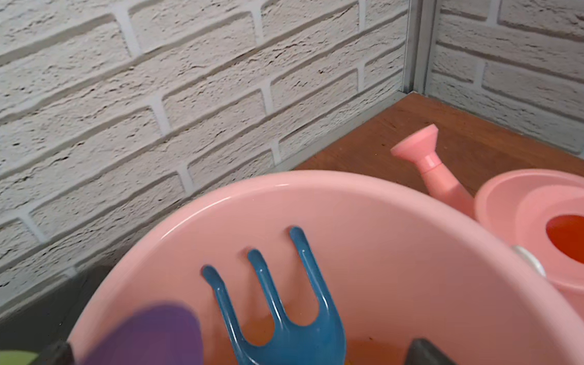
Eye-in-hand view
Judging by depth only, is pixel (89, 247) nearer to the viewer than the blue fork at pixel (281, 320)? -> No
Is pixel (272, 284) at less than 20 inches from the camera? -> Yes
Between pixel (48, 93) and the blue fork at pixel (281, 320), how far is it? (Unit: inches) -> Around 11.0 inches
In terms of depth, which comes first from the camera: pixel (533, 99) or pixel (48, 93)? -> Pixel (48, 93)
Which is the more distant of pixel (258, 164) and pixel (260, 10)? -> Pixel (258, 164)
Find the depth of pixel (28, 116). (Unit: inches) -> Around 11.4 inches
